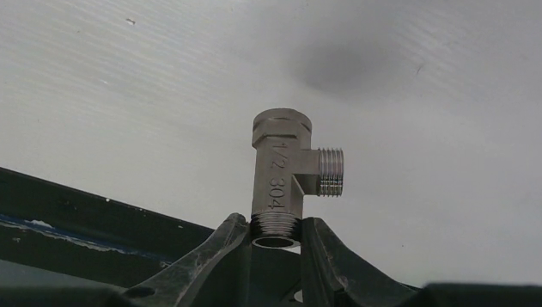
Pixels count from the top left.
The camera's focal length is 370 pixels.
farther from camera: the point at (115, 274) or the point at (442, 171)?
the point at (115, 274)
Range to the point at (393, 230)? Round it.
0.28 m
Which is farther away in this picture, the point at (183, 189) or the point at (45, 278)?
the point at (45, 278)
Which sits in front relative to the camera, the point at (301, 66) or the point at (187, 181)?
the point at (301, 66)
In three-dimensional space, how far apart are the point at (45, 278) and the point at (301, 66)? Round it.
0.33 m
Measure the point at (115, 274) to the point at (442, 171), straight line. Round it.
0.30 m
